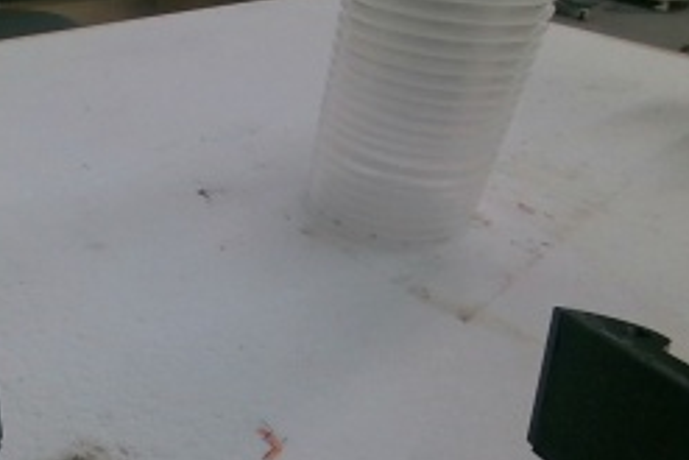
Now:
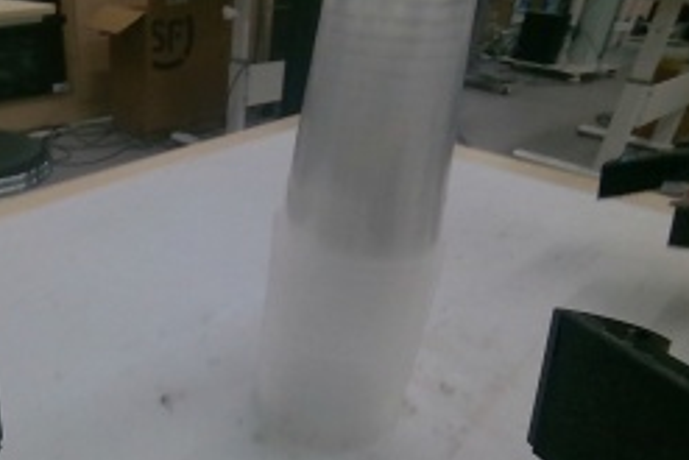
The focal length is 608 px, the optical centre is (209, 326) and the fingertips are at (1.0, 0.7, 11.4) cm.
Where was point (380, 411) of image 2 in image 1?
[446, 223]
